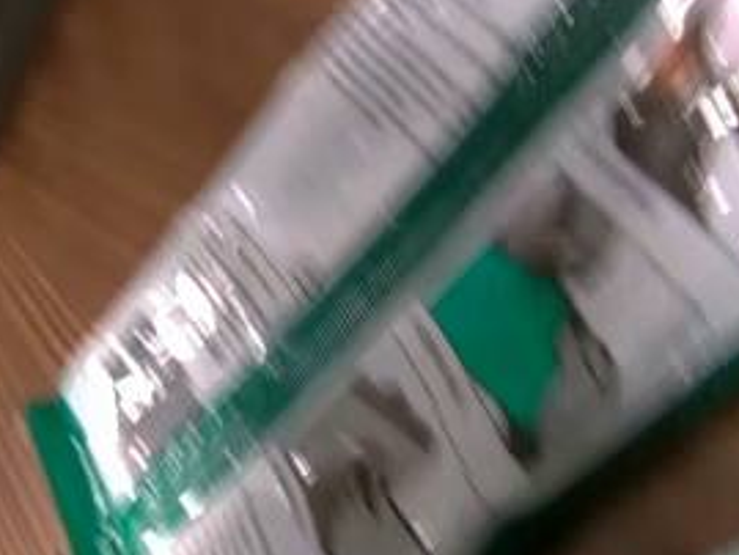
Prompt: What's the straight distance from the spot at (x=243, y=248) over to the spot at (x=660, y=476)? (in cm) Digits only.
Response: 11.7

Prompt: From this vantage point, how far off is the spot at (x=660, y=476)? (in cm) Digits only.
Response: 15.9

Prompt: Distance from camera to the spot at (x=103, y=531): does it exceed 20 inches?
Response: Nope

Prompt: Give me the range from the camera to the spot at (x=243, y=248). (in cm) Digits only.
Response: 22.9

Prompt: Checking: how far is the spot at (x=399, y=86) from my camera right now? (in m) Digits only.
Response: 0.208

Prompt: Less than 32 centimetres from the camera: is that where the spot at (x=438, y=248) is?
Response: Yep

